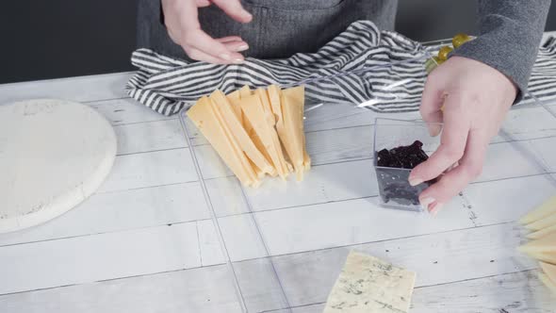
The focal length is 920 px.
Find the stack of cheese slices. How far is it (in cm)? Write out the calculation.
Pixel: (255, 131)
Opposite edges: (193, 106), (310, 158)
Span in pixels = sqrt((310 - 193)**2 + (158 - 106)**2) = 128 px
True span ~ 10.6 cm
Depth = focal length * true span / span in pixels = 920 * 10.6 / 128 = 76.2 cm
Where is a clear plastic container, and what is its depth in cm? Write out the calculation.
Pixel: (399, 175)
Opposite edges: (398, 208), (402, 120)
Span in pixels = sqrt((402 - 398)**2 + (208 - 120)**2) = 88 px
True span ~ 7.3 cm
Depth = focal length * true span / span in pixels = 920 * 7.3 / 88 = 76.3 cm
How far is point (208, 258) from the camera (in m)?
0.70
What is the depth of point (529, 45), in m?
0.71
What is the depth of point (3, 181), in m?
0.74
